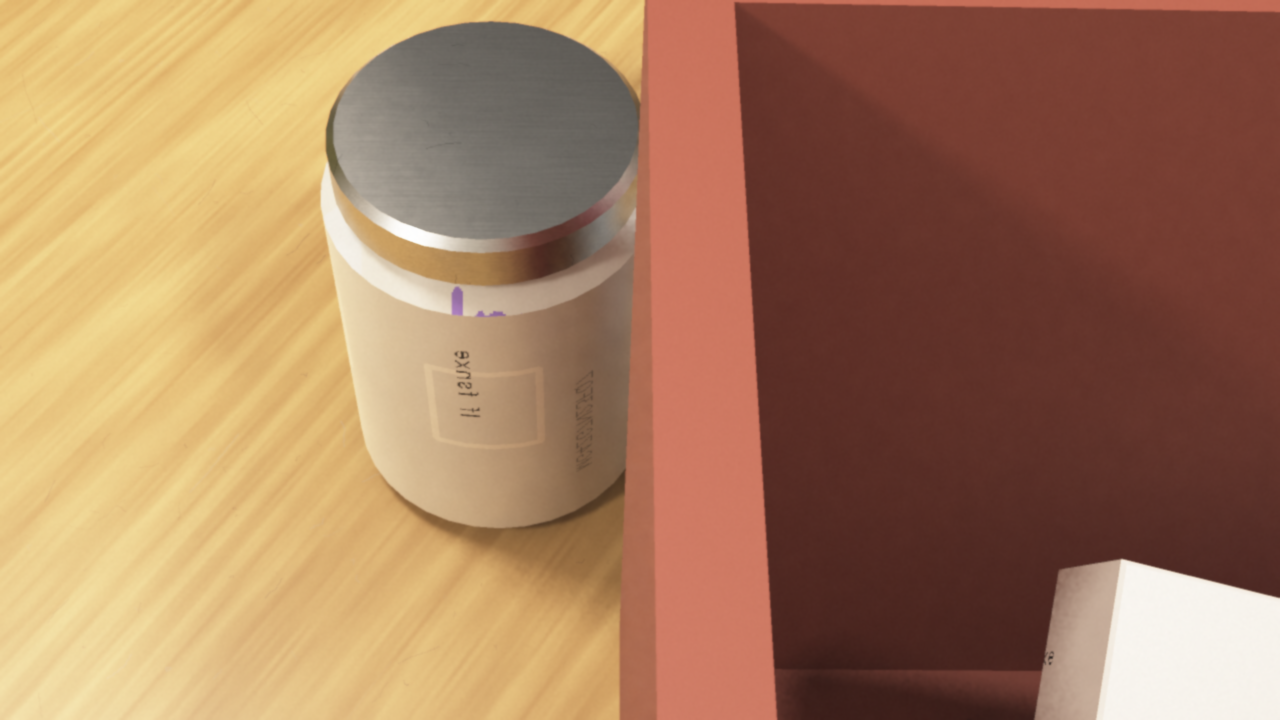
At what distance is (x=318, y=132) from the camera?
1.747ft

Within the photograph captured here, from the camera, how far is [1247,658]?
0.296 meters

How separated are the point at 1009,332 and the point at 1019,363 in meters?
0.010

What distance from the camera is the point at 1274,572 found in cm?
38.4

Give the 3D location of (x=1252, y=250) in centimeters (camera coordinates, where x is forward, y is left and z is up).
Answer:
(29.3, -10.7, 1.9)

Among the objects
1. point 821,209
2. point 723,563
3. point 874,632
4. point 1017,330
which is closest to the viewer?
point 723,563

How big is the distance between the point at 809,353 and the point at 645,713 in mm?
114

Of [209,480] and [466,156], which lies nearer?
[466,156]

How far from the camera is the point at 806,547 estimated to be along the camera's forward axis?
1.225ft

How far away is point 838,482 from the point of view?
0.352m

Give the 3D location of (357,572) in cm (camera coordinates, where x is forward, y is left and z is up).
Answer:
(43.8, 7.4, -5.5)

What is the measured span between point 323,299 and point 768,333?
0.708ft

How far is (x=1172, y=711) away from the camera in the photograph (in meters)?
0.292

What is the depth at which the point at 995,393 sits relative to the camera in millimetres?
327

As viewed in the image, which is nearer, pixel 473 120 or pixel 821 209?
pixel 821 209

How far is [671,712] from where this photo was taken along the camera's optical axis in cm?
17.9

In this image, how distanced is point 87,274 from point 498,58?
0.570ft
